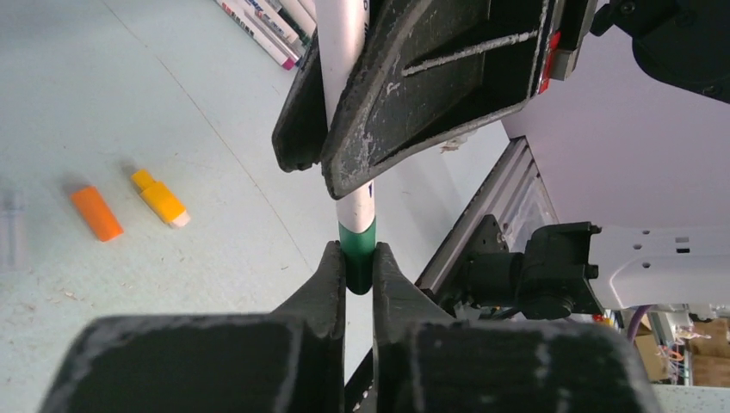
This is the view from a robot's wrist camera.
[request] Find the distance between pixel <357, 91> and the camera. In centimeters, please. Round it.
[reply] Estimated at 9 cm.
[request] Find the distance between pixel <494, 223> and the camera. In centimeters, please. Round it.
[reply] Estimated at 51 cm.
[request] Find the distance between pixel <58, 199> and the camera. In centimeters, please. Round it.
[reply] Estimated at 20 cm.
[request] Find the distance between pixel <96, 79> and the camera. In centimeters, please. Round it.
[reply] Estimated at 22 cm.
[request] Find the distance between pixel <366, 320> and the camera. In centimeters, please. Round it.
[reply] Estimated at 34 cm.
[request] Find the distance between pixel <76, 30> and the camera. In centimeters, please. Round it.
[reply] Estimated at 21 cm.
